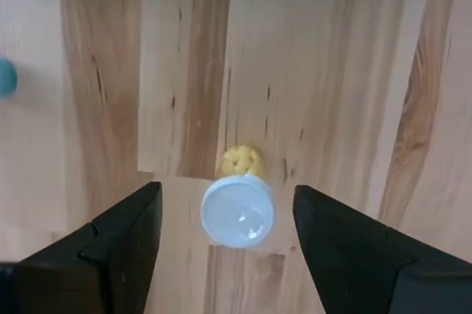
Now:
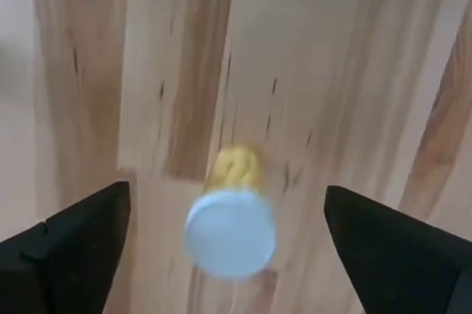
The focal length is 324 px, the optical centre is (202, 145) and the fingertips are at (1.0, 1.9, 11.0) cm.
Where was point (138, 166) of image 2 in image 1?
[155, 168]
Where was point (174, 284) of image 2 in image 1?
[192, 275]
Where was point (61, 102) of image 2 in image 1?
[87, 116]
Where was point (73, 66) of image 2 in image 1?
[97, 85]
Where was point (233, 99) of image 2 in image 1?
[234, 106]
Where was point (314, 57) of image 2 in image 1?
[301, 65]
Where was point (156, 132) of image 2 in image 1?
[170, 137]
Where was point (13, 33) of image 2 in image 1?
[44, 61]
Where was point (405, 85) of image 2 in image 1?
[379, 84]
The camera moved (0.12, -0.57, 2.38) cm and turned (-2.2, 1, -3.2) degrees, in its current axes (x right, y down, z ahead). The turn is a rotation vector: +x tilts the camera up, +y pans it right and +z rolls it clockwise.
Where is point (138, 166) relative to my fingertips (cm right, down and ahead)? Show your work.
Same point in image 1: (155, 168)
Lens distortion: small, but the point shifts too little to triangulate reliably
Depth by eye ≈ 15.6 cm
Right of the camera = (x - centre x) * depth / focal length = (138 - 202) * 15.6 / 324 = -3.1 cm
Down from the camera = (y - centre y) * depth / focal length = (166 - 145) * 15.6 / 324 = 1.0 cm
Offset = (right, down, depth) - fingertips = (-3.1, 1.0, 15.6) - (1.0, 1.9, 11.0) = (-4.1, -0.9, 4.6) cm
Would the fingertips close on that exact spot? no
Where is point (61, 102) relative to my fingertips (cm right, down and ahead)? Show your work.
Same point in image 1: (87, 116)
Lens distortion: small
Corrected for the turn = (87, 116) rotated by (2.2, -1, 3.2) degrees = (82, 97)
Disparity in x = 82 - 61 = 21 px
Pixels from centre = 82 - 202 = -120 px
Depth = (focal length * move right - pixels from centre * move ahead) / disparity = (324 * 0.12 - (-120) * 2.38) / 21 = (38.88 - (-285.6)) / 21 = 324.48 / 21 = 15.5 cm
Right of the camera = (x - centre x) * depth / focal length = (61 - 202) * 15.5 / 324 = -6.7 cm
Down from the camera = (y - centre y) * depth / focal length = (102 - 145) * 15.5 / 324 = -2.1 cm
Offset = (right, down, depth) - fingertips = (-6.7, -2.1, 15.5) - (1.0, 1.9, 11.0) = (-7.7, -4.0, 4.5) cm
Would the fingertips close on that exact spot? no
